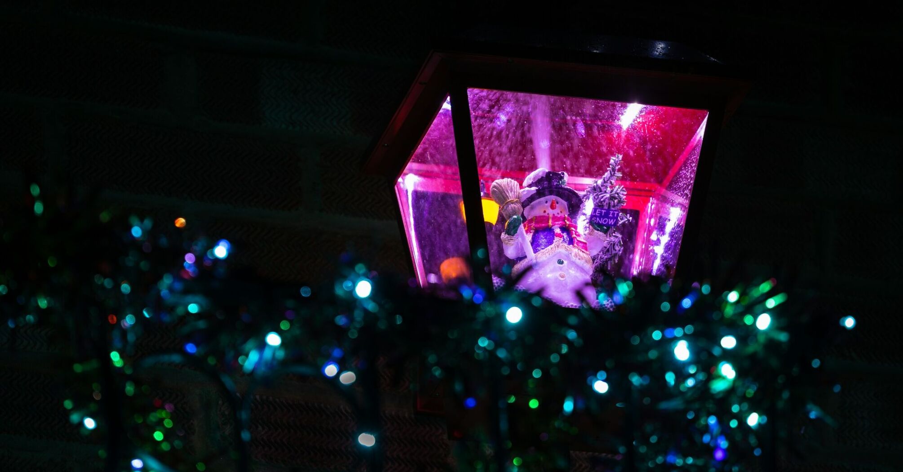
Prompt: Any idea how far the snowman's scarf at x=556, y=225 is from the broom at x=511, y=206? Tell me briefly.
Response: 23 millimetres or so.

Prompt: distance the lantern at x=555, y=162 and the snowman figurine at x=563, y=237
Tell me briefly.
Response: Best guess: 35 millimetres.

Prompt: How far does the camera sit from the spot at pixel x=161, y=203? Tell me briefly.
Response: Estimated at 750 millimetres.

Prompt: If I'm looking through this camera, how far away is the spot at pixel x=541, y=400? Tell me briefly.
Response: Around 547 millimetres.

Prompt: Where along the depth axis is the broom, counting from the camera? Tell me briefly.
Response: About 599 millimetres.

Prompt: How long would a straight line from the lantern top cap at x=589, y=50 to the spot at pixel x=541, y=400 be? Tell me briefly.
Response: Roughly 156 millimetres.

